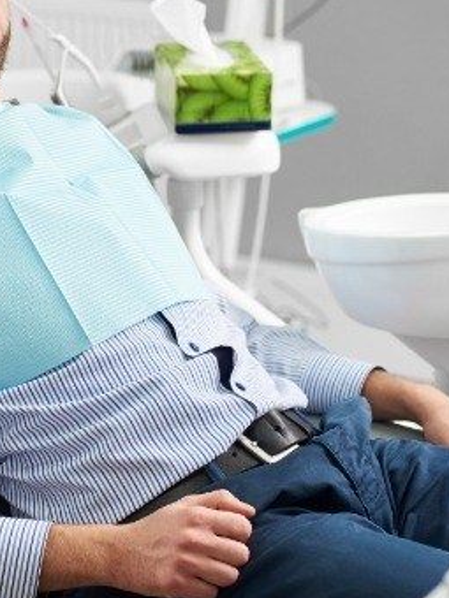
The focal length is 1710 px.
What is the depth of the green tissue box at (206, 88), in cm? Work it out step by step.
Edge pixels: (155, 87), (272, 87)
Physical span ~ 14.1 cm
Apparent span = 272 - 155 = 117 px
Distance from the camera = focal length * physical span / apparent span = 1710 * 14.1 / 117 = 206.1 cm
